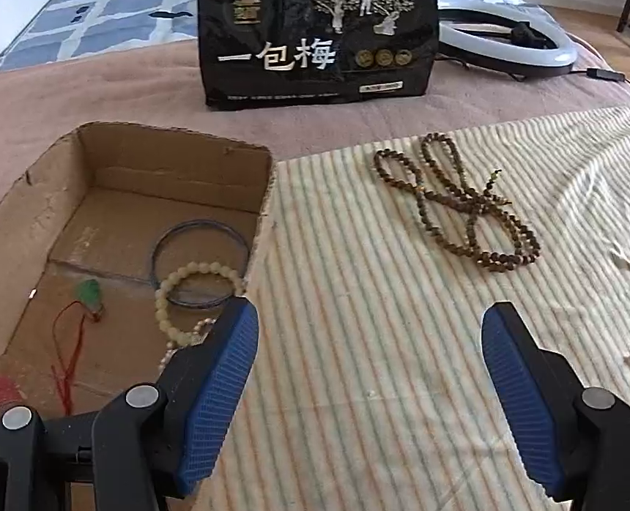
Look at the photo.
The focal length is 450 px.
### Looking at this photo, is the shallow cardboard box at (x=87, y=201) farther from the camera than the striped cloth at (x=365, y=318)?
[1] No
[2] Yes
2

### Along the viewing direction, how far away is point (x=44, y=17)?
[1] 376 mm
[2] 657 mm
2

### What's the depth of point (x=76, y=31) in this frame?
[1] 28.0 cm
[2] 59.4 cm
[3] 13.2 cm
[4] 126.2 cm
2

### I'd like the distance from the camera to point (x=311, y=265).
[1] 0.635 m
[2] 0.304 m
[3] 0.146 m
2

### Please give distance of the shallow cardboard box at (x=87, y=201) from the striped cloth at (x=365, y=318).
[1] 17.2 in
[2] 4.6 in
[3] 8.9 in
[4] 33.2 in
3

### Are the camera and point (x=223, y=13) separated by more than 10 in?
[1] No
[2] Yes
2

